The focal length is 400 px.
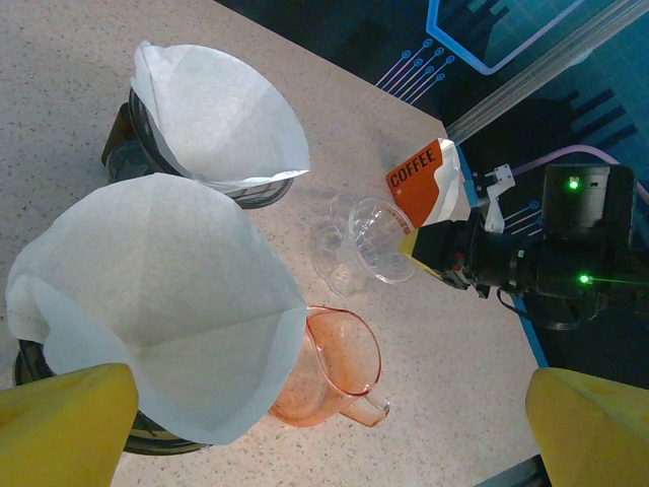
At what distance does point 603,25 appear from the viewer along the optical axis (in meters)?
0.732

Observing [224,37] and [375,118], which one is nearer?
[224,37]

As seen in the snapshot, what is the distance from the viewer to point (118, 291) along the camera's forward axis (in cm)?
18.1

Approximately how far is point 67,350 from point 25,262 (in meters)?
0.031

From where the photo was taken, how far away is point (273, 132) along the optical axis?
262mm

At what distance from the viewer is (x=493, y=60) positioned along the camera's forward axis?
804 mm

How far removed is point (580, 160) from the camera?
0.764m

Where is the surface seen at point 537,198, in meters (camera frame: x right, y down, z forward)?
(0.447, -0.093, 0.820)

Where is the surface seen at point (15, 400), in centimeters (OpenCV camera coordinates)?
(-5.7, 2.9, 7.2)

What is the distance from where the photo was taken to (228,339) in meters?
0.190

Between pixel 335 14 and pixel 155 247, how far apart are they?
24.00 inches

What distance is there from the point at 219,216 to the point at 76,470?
0.114 m

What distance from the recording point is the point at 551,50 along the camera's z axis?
0.803 meters

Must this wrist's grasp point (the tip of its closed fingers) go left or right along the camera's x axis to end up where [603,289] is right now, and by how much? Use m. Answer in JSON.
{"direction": "right", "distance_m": 0.234}

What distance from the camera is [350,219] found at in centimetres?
50.1

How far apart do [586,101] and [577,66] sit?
0.081 meters

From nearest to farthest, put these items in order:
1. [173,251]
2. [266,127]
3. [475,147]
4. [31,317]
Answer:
1. [31,317]
2. [173,251]
3. [266,127]
4. [475,147]

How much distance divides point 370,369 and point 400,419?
0.497ft

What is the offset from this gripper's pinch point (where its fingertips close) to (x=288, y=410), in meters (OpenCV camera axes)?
(-0.034, 0.119, 0.267)

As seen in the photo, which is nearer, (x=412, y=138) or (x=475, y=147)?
(x=412, y=138)

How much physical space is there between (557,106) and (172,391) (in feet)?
2.989

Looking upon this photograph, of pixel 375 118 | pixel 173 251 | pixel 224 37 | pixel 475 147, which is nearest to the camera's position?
pixel 173 251

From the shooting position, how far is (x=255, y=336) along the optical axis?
183mm

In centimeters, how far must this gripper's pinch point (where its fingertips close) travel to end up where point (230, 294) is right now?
10.6

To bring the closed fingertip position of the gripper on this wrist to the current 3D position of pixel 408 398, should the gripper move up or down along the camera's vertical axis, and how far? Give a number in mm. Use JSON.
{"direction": "down", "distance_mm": 153}

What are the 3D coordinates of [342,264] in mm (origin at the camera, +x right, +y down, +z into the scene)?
(23, 27, 508)
